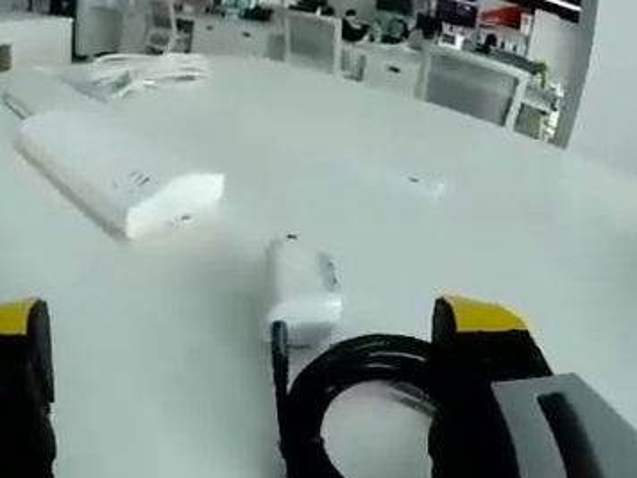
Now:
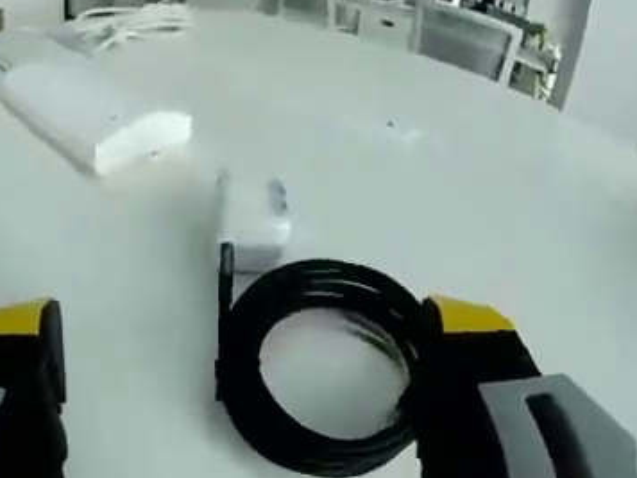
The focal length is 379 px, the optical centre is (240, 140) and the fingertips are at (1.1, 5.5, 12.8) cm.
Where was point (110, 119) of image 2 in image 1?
[135, 176]
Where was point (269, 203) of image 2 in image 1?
[320, 279]
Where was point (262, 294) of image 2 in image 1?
[318, 373]
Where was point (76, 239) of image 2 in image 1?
[107, 304]
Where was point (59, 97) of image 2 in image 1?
[76, 142]
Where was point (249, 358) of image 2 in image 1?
[315, 436]
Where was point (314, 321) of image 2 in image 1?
[366, 391]
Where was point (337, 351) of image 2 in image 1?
[389, 419]
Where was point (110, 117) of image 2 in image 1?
[135, 175]
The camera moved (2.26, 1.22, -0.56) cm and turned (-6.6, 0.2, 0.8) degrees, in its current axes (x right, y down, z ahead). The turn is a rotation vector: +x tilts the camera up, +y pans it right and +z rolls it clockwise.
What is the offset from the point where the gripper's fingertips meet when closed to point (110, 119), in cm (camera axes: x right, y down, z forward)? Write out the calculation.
In image 1: (135, 176)
Lens distortion: too large to triangulate
Estimated depth: about 26.1 cm
Right of the camera: about -9.4 cm
Down from the camera: about -1.6 cm
Offset = (right, down, depth) - fingertips = (-9.4, -1.6, 26.1) - (1.1, 5.5, 12.8) = (-10.5, -7.1, 13.3) cm
Is that point where the fingertips would close? no
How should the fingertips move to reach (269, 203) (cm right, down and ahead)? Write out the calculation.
In image 1: (320, 279)
Lens distortion: small
Without the rotation = (320, 279) rotated by (6.6, -0.2, -0.8) degrees = (317, 230)
Shift in x = 317 - 269 = 48 px
Pixels from centre = 317 - 240 = 77 px
Depth = (focal length * move right - pixels from centre * move ahead) / shift = (379 * 2.26 - 77 * (-0.56)) / 48 = (856.54 - (-43.12)) / 48 = 899.66 / 48 = 18.7 cm
Right of the camera = (x - centre x) * depth / focal length = (269 - 240) * 18.7 / 379 = 1.4 cm
Down from the camera = (y - centre y) * depth / focal length = (203 - 140) * 18.7 / 379 = 3.1 cm
Offset = (right, down, depth) - fingertips = (1.4, 3.1, 18.7) - (1.1, 5.5, 12.8) = (0.3, -2.4, 5.9) cm
Is that point where the fingertips would close? no
